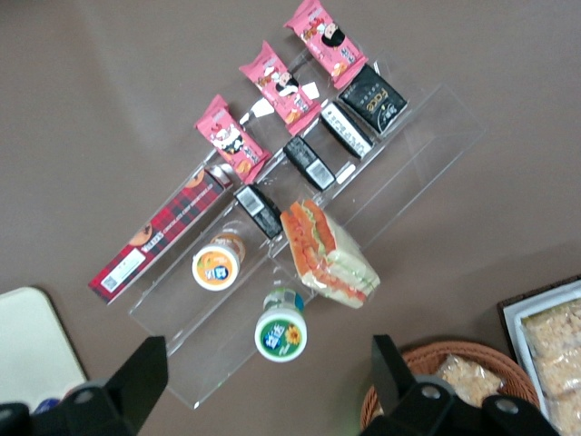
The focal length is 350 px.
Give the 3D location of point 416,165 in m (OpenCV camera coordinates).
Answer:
(0.195, -0.085, 0.561)

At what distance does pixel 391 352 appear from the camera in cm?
11.9

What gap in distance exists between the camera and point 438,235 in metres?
0.58

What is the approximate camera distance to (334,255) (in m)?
0.32

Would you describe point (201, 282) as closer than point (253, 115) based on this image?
Yes

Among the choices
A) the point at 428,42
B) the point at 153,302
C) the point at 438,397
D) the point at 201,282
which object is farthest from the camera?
the point at 153,302

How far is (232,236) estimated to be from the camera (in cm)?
48.2

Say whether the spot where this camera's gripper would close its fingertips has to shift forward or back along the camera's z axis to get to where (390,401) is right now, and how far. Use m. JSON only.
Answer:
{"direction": "back", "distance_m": 0.046}

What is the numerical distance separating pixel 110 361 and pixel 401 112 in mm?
640

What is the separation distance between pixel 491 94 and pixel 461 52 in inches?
3.19

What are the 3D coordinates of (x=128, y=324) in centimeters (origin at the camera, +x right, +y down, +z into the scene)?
(-29.4, 18.8, 61.4)

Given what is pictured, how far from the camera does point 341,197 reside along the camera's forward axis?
22.51 inches

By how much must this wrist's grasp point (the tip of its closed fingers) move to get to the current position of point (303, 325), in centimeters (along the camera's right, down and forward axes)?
(1.9, 5.8, 20.9)

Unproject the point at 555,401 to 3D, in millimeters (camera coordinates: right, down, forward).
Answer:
(418, 294, 556)

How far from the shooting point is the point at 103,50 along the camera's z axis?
1.779 feet

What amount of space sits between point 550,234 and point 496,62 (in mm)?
294

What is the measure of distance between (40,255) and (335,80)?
0.57 meters

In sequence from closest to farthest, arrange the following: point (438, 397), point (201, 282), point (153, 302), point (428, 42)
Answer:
1. point (438, 397)
2. point (201, 282)
3. point (428, 42)
4. point (153, 302)

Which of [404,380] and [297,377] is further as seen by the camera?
[297,377]

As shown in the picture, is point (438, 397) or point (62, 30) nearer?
point (438, 397)

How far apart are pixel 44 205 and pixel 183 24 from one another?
37.6 cm

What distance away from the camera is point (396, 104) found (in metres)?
0.43

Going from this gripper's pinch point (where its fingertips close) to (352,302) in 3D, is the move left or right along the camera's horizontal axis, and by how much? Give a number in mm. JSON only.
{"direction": "right", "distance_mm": 78}

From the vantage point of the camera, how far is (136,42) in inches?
21.25

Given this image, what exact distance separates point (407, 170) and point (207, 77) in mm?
349

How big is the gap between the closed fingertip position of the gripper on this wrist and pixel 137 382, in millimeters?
59

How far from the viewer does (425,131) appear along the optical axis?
551 mm
